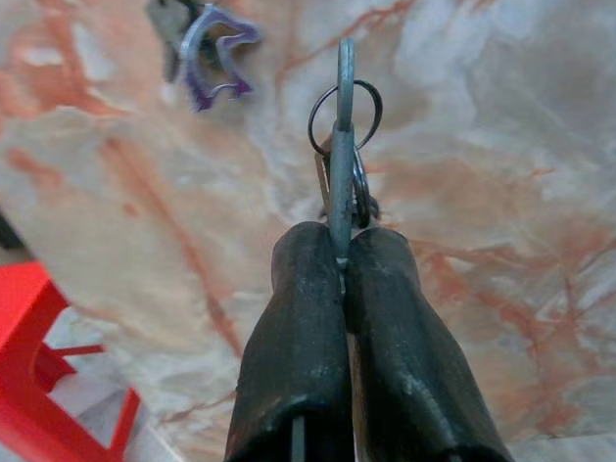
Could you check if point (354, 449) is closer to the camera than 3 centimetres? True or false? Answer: False.
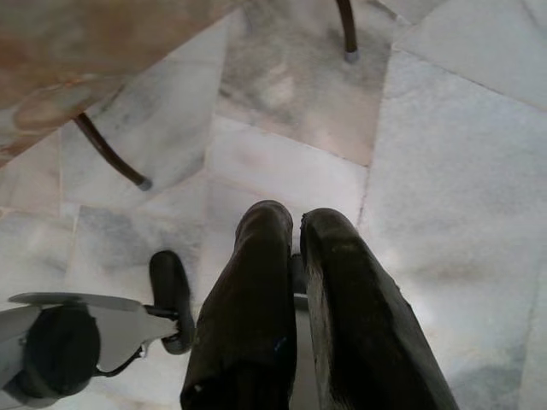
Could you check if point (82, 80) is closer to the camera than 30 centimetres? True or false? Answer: False.
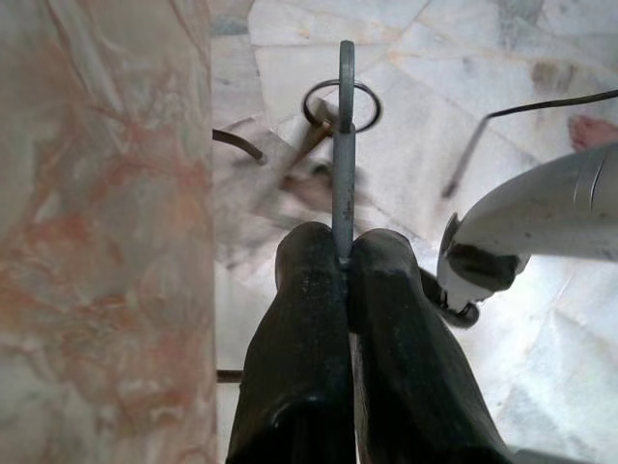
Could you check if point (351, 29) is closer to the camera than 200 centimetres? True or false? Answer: True.
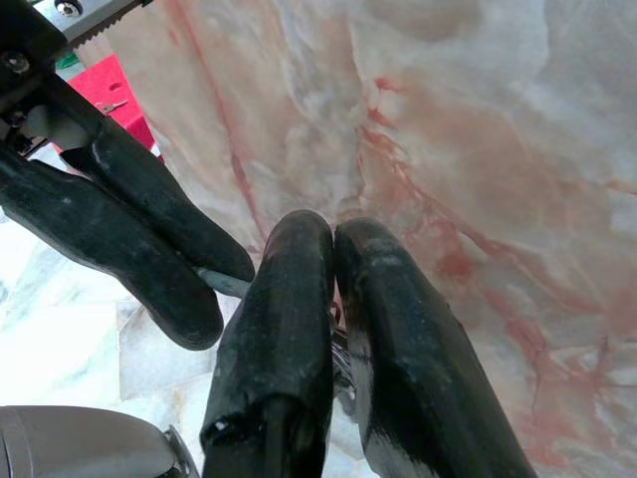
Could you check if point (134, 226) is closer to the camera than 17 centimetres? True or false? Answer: True.
